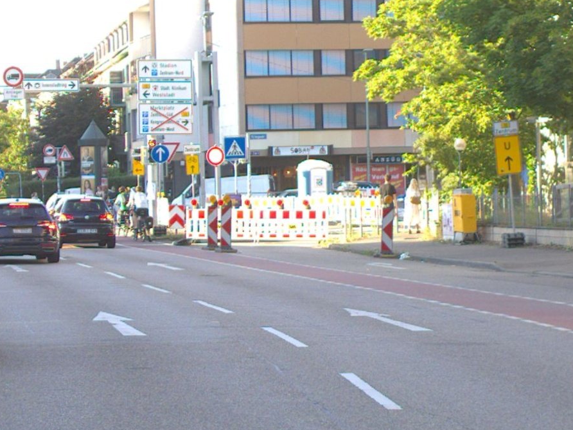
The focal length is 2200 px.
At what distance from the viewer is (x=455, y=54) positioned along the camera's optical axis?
2204 inches

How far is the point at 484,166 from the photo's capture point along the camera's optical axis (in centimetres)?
6290

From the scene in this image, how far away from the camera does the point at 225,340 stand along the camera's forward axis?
22118mm

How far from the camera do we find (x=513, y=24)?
4862cm

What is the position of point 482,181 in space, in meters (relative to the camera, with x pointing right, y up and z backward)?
(5.66, 0.97, -63.73)

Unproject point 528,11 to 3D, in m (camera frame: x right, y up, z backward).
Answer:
(5.32, 4.43, -48.35)

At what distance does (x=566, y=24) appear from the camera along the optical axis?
47302mm

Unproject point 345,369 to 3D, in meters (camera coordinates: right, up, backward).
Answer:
(0.50, -1.29, -18.47)

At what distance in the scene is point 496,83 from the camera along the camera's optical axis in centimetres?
5655

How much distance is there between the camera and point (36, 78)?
76308mm

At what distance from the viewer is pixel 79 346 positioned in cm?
2131

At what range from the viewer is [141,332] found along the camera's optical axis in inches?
917
